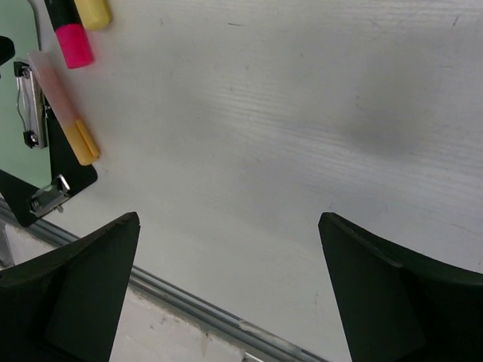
Question: Measuring the pink cap near (71, 35)'s sideways offset from the gripper along the camera's left-to-right axis, is it negative or positive?
Answer: negative

Question: To close the horizontal gap between the pink cap near (71, 35) and the gripper by moving only the pink cap near (71, 35), should it be shifted right or left?
Answer: right

